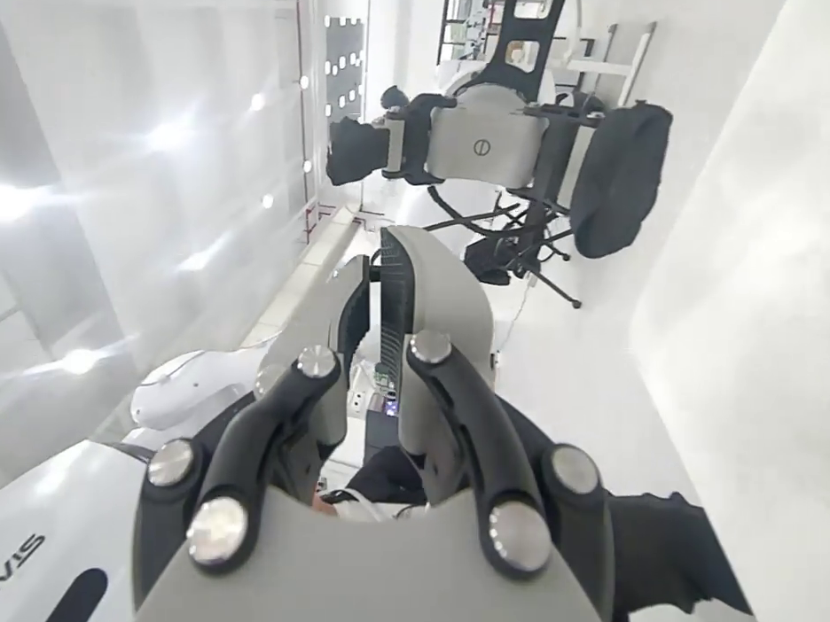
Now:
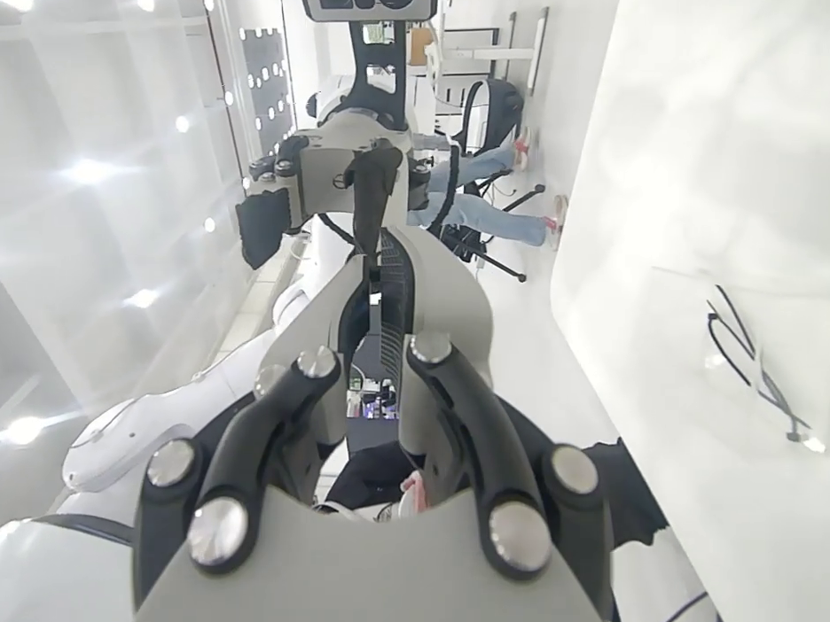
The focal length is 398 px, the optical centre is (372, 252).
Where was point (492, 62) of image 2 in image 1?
[581, 74]
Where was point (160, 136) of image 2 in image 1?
[235, 112]
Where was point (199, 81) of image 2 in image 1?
[279, 63]
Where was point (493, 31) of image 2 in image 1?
[587, 42]
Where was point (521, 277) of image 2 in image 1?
[576, 303]
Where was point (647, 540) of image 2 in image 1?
[687, 607]
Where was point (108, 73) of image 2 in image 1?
[200, 46]
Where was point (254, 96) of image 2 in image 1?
[328, 82]
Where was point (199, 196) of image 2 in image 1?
[262, 173]
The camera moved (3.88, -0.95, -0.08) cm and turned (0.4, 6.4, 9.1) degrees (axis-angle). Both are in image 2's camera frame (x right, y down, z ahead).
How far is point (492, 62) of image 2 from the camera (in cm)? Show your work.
In image 1: (581, 74)
Lens distortion: small
With the camera's turn undone = (581, 74) rotated by (-0.4, -6.4, -9.1) degrees = (498, 60)
Parallax in x = 498 − 492 = 6 px, too small to triangulate
Depth by eye ≈ 342.2 cm
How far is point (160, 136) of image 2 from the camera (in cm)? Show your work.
In image 1: (235, 112)
Lens distortion: small
With the camera's turn undone = (235, 112) rotated by (-0.4, -6.4, -9.1) degrees = (162, 136)
Parallax in x = 162 − 160 = 2 px, too small to triangulate
Depth by eye ≈ 500.0 cm
